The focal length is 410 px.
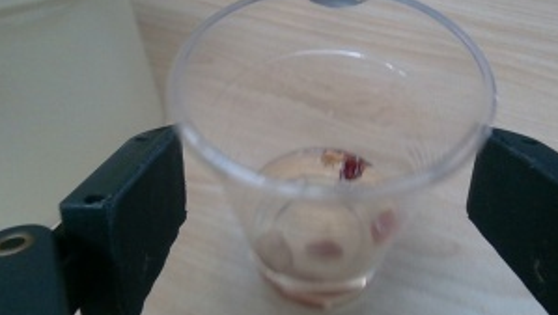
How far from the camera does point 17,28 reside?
118mm

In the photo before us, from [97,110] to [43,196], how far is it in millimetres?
41

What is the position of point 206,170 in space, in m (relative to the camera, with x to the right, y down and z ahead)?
(-0.033, 0.006, 0.187)

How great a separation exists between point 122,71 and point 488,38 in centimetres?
20.5

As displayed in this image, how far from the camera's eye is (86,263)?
6.9 cm

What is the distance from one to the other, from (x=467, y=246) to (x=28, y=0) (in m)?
0.172

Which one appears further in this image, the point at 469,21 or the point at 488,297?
the point at 469,21

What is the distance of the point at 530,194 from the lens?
0.265ft

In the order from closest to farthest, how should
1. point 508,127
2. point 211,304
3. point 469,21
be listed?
point 211,304 < point 508,127 < point 469,21

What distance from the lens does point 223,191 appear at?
0.592ft

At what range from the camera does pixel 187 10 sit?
269mm

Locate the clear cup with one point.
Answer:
(331, 181)

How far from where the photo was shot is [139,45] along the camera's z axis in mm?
167

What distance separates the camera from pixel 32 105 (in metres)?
0.137

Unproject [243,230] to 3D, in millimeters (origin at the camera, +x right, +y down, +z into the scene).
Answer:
(-14, 29, 164)

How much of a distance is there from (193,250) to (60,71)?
0.082 meters

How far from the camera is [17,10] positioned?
0.376 feet

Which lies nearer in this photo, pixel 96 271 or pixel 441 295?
pixel 96 271
